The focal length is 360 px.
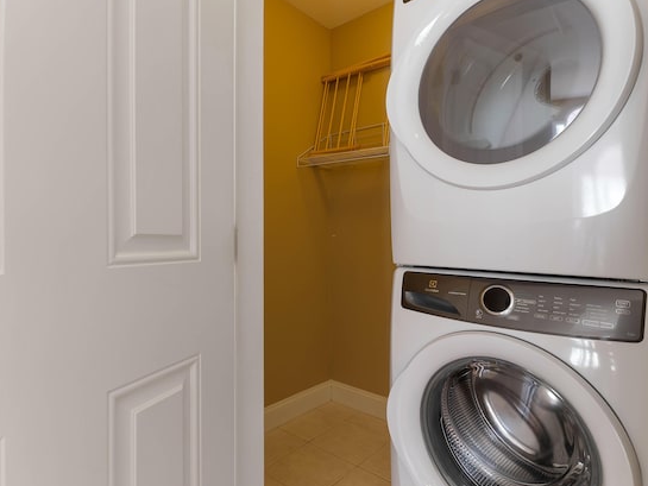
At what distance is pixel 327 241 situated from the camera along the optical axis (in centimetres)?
238

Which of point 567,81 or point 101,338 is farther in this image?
point 567,81

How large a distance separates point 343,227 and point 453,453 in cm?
156

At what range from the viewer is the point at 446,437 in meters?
0.90

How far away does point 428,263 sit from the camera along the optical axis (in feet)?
2.88

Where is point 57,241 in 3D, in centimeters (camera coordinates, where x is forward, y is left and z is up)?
(48, 35, 0)

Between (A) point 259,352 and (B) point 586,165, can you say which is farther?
(A) point 259,352

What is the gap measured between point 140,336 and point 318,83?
2.09 m

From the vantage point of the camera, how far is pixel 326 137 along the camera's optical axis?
2.28 metres

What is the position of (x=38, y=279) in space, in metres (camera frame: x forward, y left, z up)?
(0.45, 0.36, -0.05)

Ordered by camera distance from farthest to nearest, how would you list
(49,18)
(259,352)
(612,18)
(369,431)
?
(369,431) > (259,352) > (612,18) > (49,18)

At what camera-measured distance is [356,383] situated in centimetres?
226

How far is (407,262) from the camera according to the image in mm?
922

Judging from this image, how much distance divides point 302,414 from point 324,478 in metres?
0.59

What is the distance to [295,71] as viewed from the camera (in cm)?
214

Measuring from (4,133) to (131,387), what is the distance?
406mm

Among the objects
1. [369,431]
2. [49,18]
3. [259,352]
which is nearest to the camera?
[49,18]

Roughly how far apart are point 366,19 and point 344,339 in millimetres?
1979

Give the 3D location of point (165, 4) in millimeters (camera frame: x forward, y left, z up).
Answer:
(639, 282, 426)

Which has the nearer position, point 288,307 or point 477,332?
point 477,332

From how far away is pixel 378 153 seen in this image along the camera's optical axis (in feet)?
6.18

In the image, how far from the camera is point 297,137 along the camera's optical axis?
2.19 m

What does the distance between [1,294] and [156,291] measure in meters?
0.22
